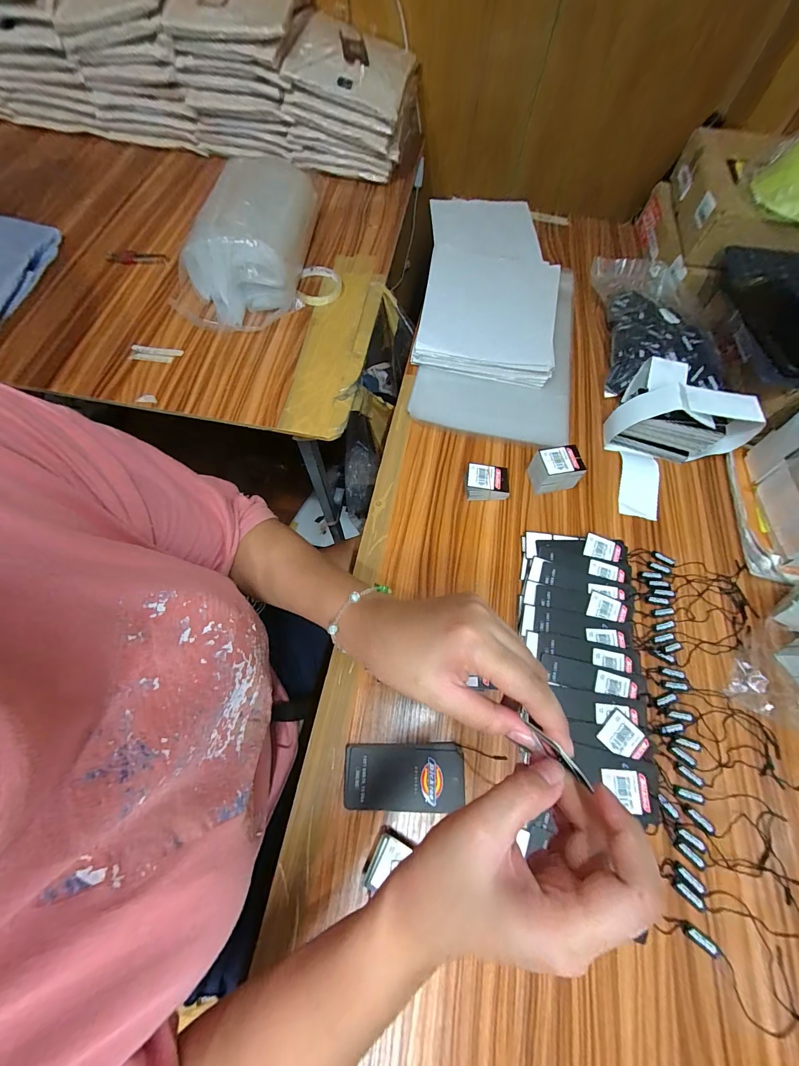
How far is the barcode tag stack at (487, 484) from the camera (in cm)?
46.9
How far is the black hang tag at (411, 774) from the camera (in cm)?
34.0
